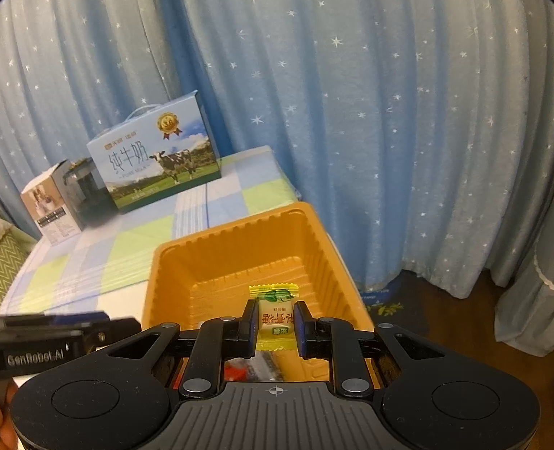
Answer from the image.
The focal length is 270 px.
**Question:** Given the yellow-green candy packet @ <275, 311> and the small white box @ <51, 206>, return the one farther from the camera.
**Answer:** small white box

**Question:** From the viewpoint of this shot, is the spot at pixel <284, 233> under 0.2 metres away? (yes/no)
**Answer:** no

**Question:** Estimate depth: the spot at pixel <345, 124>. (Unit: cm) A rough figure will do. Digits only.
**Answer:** 71

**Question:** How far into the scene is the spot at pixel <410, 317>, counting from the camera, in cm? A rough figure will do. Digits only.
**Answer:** 102

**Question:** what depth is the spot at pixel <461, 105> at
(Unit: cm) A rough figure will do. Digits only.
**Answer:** 62

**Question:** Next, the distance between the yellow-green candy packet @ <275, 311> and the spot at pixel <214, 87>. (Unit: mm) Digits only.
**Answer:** 671

